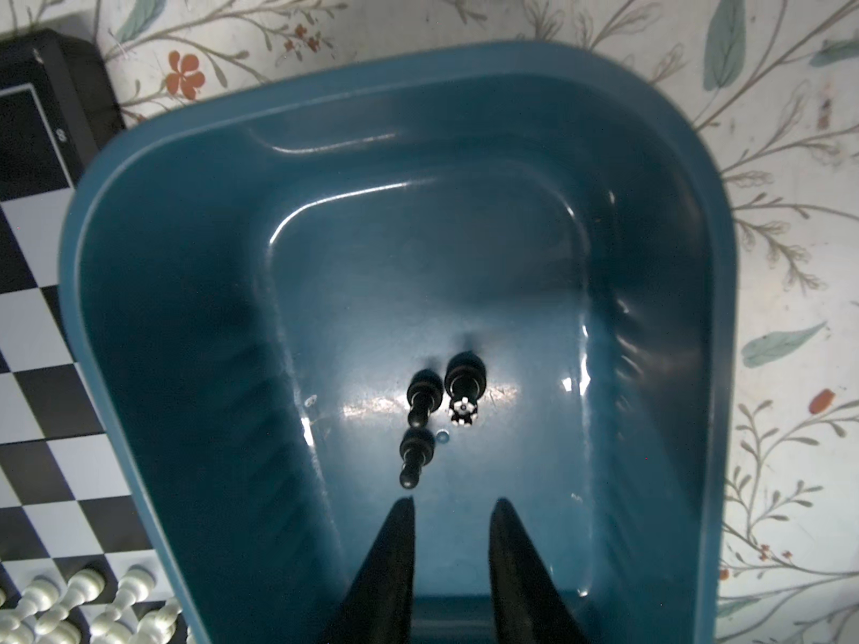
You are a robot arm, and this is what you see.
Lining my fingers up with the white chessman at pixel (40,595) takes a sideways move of 216 millimetres left.
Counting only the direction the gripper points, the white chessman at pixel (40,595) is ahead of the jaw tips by 48 millimetres.
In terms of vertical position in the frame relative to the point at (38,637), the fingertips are further up.
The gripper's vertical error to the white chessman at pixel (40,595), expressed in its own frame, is 123 millimetres down.
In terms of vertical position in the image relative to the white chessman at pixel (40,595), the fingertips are further up.
